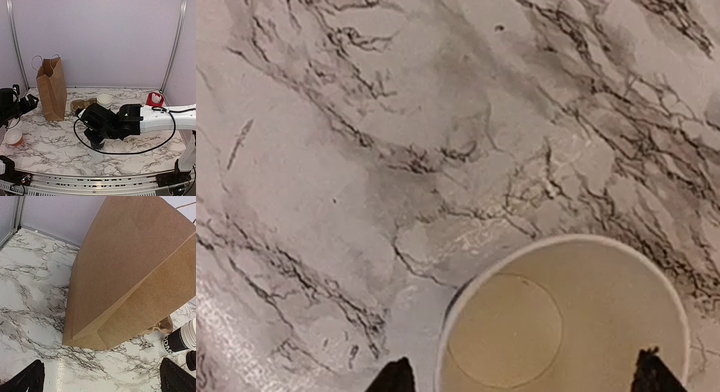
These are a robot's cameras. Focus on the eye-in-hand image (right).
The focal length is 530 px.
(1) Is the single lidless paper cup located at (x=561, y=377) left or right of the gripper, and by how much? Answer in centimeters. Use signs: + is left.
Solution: -2.0
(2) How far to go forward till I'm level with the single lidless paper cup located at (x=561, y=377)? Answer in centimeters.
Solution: 9.2
